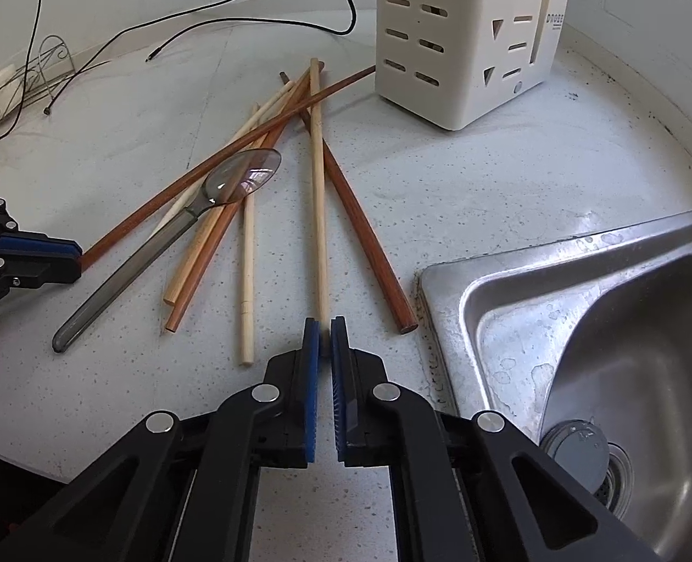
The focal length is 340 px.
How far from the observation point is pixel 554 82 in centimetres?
27.6

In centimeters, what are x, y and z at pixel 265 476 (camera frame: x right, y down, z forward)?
(-2.8, 7.2, 10.6)

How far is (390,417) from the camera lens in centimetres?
7.8

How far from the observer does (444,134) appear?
206 mm

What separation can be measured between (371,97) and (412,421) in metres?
0.236

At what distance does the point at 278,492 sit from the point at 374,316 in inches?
3.15

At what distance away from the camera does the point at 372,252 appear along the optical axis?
0.495 feet

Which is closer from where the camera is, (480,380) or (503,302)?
(480,380)

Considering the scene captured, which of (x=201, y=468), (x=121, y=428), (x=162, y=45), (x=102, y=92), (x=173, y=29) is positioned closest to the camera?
(x=201, y=468)

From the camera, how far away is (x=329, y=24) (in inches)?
13.55

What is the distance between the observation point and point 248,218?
6.39 inches

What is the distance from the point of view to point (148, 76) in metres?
0.288

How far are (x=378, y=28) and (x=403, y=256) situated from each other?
157 millimetres

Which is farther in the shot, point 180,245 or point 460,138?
point 460,138

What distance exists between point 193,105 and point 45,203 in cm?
15.2

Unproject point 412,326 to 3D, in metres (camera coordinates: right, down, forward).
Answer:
(0.027, 0.018, 0.132)

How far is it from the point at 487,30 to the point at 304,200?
0.494ft

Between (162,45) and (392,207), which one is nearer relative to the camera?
(392,207)

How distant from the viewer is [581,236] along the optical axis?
15.6cm

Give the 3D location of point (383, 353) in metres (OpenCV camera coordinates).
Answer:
(0.015, 0.029, 0.131)

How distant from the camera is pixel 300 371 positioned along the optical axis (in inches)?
3.65

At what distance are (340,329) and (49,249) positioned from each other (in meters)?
0.159

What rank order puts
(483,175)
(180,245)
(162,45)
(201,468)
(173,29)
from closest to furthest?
(201,468), (180,245), (483,175), (162,45), (173,29)
